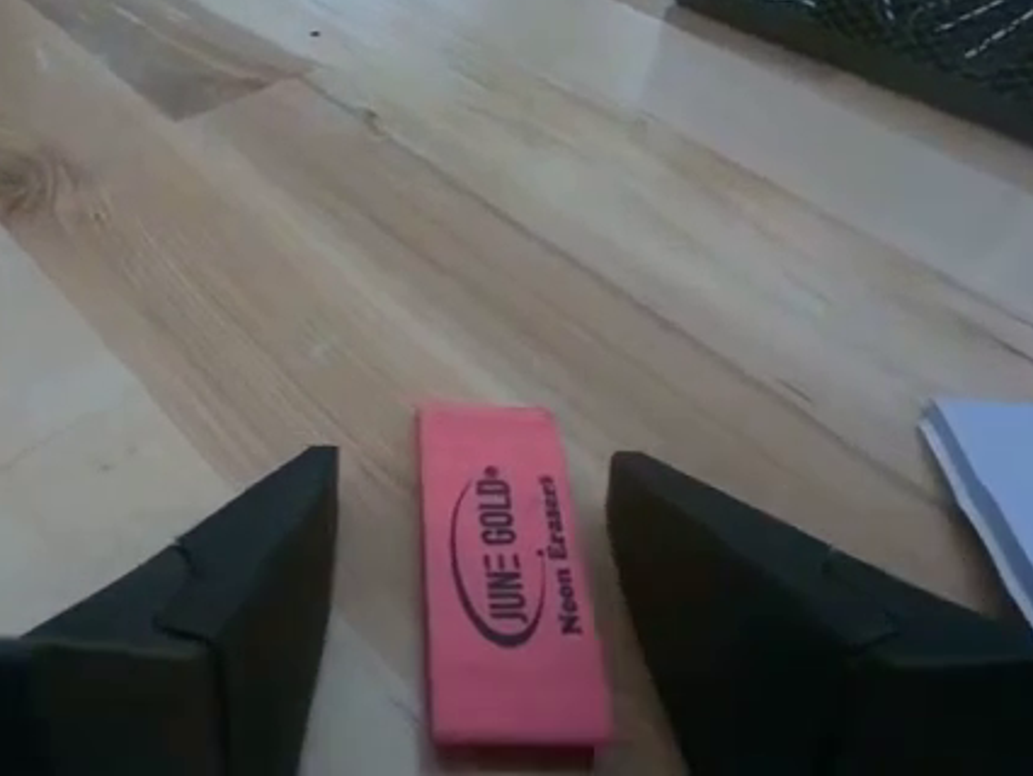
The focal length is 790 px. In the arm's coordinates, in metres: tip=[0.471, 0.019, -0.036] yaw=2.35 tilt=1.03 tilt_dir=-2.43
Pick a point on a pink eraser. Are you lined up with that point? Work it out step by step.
Pink eraser: pixel (515, 655)
Going straight down, the gripper lands at: (478, 476)
Offset right in the image ~ -0.001 m
Offset up in the image ~ -0.030 m
Image right, in the arm's axes = (cos(yaw), sin(yaw)) = (cos(2.35), sin(2.35)) = (-0.703, 0.711)
Image up, in the arm's axes = (-sin(yaw), cos(yaw)) = (-0.711, -0.703)
Move = offset right * image right + offset up * image up = -0.001 * (-0.703, 0.711) + (-0.030) * (-0.711, -0.703) = (0.022, 0.020) m
Goal = tip + move = (0.471, 0.019) + (0.022, 0.020) = (0.493, 0.039) m
Distance to move = sqrt(0.022**2 + 0.020**2) = 0.030 m
Lined up (within 0.02 m)? 0.030 >= 0.02, so no
